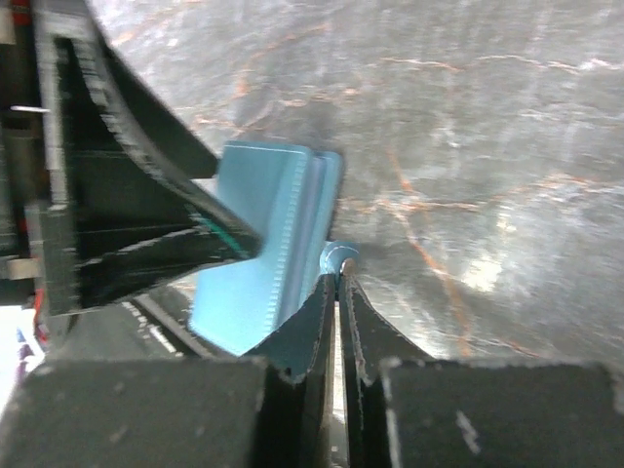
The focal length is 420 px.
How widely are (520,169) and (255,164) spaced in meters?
0.121

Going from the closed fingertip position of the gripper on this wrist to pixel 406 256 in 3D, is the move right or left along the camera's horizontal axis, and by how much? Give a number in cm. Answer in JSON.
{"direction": "right", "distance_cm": 2.9}

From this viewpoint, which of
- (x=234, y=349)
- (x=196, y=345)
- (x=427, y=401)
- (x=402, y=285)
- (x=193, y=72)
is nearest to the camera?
(x=427, y=401)

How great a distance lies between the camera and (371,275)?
0.594ft

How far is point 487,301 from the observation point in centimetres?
14.6

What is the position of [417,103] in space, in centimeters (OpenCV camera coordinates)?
(4.5, -5.5, 17.4)

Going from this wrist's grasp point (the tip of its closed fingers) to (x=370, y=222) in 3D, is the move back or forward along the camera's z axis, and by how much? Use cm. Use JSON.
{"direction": "forward", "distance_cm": 3.5}

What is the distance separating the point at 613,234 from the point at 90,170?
167mm

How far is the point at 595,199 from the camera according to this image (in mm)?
126

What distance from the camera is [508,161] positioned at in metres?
0.146

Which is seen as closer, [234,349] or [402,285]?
[402,285]

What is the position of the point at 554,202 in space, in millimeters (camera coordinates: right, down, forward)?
(81, -11, 134)

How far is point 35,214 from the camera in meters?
0.133

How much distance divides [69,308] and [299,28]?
17.5 cm

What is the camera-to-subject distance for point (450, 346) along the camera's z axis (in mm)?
153

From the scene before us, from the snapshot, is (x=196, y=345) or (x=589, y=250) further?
(x=196, y=345)

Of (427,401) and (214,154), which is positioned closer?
(427,401)

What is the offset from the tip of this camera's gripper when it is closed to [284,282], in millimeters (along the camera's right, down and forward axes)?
(-22, 4, 42)

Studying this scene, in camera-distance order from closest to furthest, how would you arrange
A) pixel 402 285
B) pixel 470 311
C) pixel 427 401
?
pixel 427 401
pixel 470 311
pixel 402 285

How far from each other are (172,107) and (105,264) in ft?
0.611

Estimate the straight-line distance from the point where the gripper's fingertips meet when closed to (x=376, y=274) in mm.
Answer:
35

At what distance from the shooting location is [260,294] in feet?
0.649

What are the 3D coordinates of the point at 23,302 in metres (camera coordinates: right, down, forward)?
(-0.274, 0.066, 0.420)

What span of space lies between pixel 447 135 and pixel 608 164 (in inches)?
2.28

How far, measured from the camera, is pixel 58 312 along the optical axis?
0.488 ft

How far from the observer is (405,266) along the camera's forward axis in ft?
0.558

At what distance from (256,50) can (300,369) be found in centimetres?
22.6
